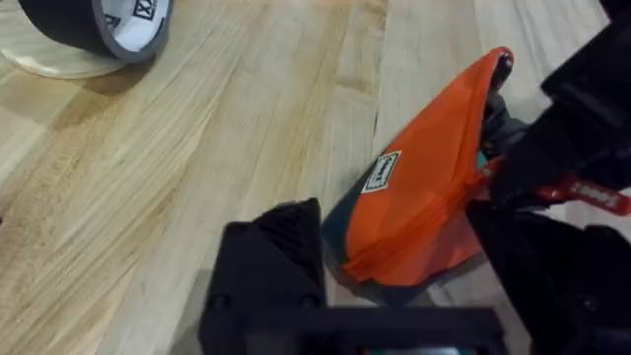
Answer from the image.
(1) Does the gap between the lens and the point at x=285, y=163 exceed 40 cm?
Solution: No.
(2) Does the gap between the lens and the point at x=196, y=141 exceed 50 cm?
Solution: No.
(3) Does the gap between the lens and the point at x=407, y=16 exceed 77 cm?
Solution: No.
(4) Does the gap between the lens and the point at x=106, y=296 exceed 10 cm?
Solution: Yes.
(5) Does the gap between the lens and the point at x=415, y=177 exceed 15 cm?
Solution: Yes.
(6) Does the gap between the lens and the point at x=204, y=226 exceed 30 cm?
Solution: No.
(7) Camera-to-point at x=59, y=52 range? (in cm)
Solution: About 25.9 cm.
